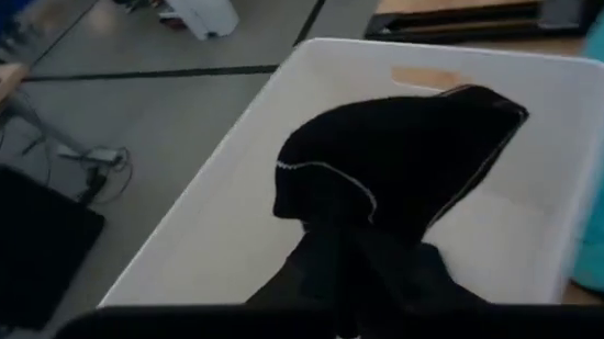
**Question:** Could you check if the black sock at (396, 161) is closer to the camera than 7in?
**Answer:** Yep

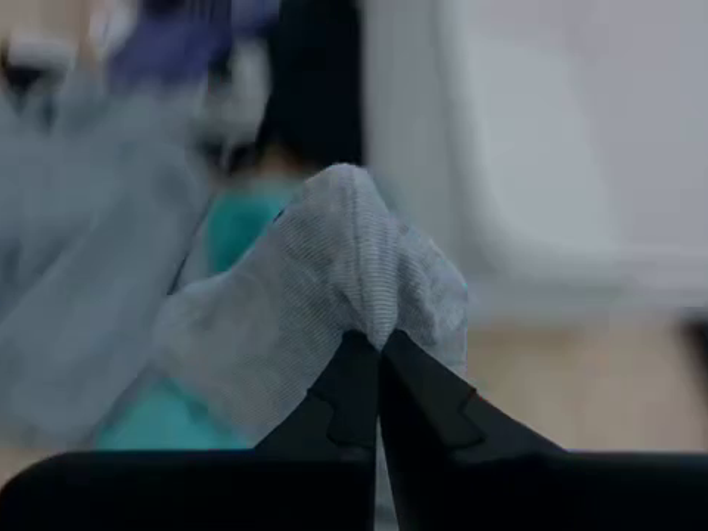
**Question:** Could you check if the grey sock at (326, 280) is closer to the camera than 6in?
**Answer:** Yep

